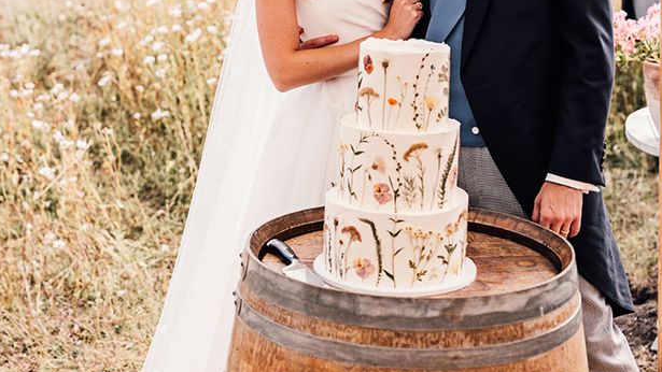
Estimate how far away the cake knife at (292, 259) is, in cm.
212.1
